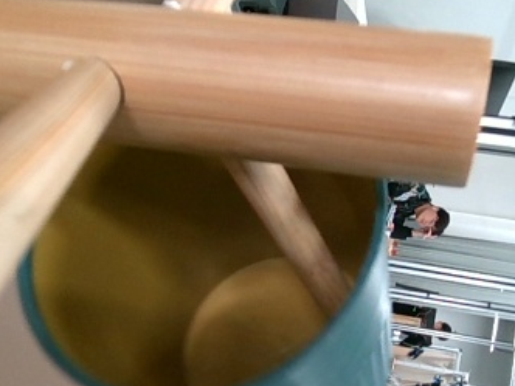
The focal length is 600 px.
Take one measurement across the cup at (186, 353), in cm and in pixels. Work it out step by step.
Actual size ~ 7.8 cm
Opposite edges: (38, 336), (386, 377)
Size in pixels = sqrt((386 - 38)**2 + (377 - 336)**2) = 350 px
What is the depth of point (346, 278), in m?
0.143
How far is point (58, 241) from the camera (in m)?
0.129
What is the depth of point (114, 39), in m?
0.097
